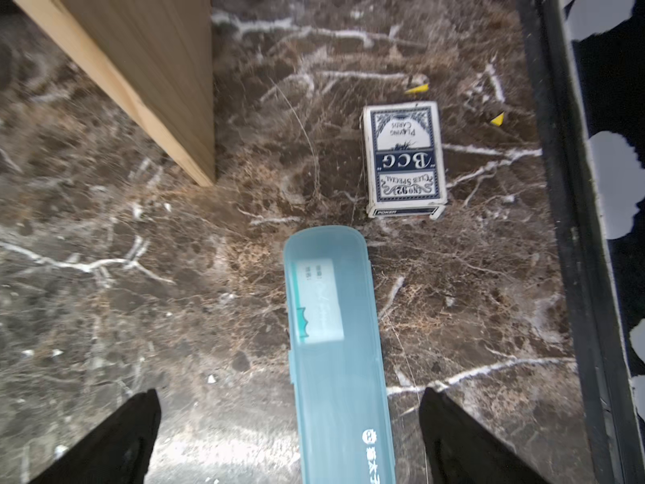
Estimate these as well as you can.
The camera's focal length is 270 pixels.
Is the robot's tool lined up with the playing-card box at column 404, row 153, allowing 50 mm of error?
no

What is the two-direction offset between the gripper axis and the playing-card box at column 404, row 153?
Move 104 mm right and 51 mm up.

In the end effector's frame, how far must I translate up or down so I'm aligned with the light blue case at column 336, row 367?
The gripper should go 95 mm down.

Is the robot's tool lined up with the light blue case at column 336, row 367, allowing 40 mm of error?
no

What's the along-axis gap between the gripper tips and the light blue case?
99 mm in the pointing direction.

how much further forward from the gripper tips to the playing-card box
191 mm or so.

